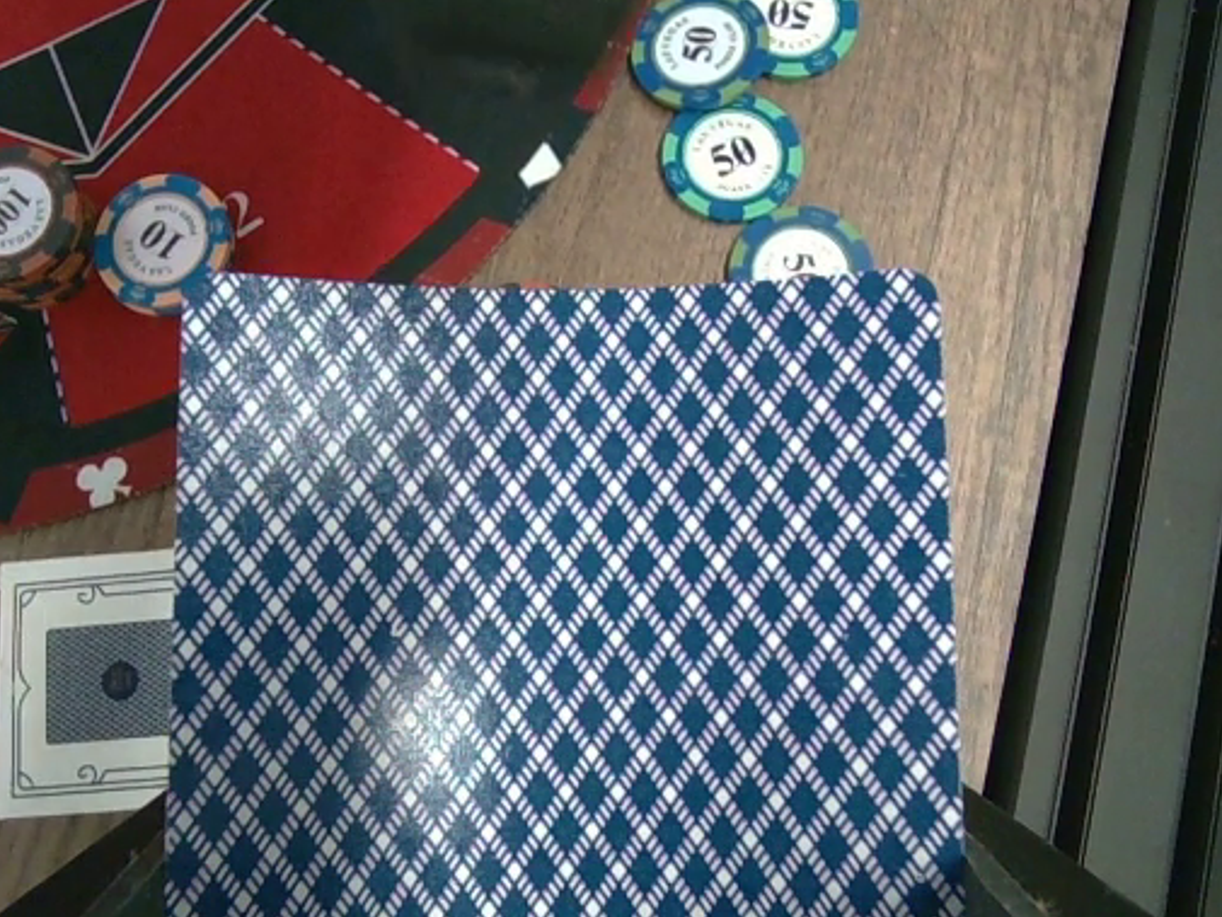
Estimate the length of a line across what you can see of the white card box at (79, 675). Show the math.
Real size ≈ 6.4 cm
Edge pixels: (75, 814), (84, 557)
Size in the image = sqrt((84 - 75)^2 + (814 - 557)^2) = 257 px
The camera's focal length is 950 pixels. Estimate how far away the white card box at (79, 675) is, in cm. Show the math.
Distance = focal length * real size / size in the image = 950 * 6.4 / 257 = 23.7 cm
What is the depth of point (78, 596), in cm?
24.2
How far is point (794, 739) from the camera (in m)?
0.07
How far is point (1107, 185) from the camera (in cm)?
27.0
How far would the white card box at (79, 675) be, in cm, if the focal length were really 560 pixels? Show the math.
Distance = focal length * real size / size in the image = 560 * 6.4 / 257 = 13.9 cm
